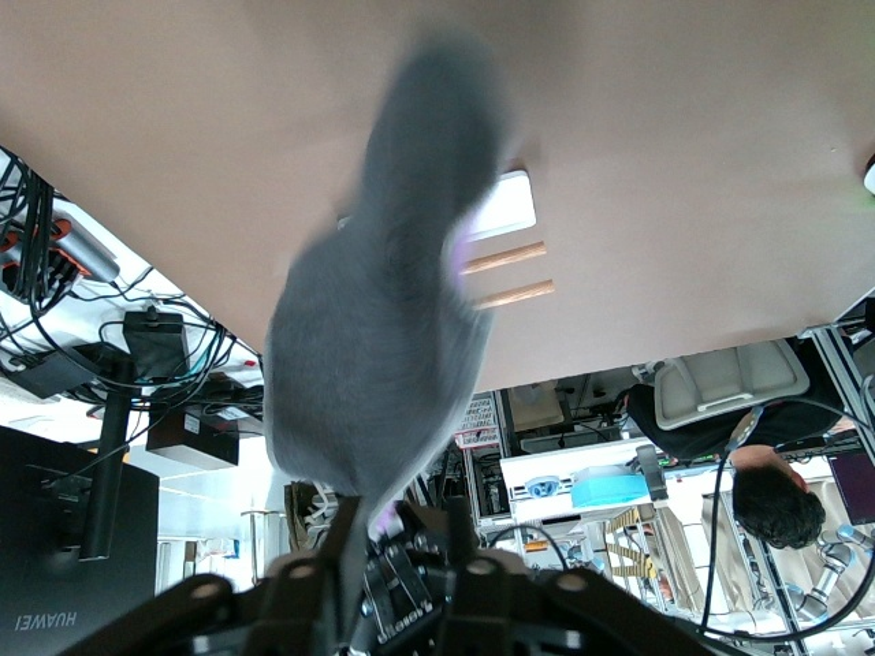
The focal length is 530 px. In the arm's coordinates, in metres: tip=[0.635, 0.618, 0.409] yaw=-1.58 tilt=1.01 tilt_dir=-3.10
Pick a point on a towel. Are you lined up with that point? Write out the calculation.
Towel: pixel (391, 356)
Where the gripper would land if it went straight down: (395, 385)
Offset right in the image ≈ -0.001 m
Offset up in the image ≈ 0.001 m
Image right, in the arm's axes = (cos(yaw), sin(yaw)) = (cos(-1.58), sin(-1.58)) = (-0.009, -1.000)
Image up, in the arm's axes = (-sin(yaw), cos(yaw)) = (1.000, -0.009)
Move = offset right * image right + offset up * image up = -0.001 * (-0.009, -1.000) + 0.001 * (1.000, -0.009) = (0.001, 0.001) m
Target = tip + move = (0.635, 0.618) + (0.001, 0.001) = (0.636, 0.619) m
Length of the move = sqrt(0.001^2 + 0.001^2) = 0.001 m
Lined up (within 0.02 m)? 0.001 < 0.02, so yes
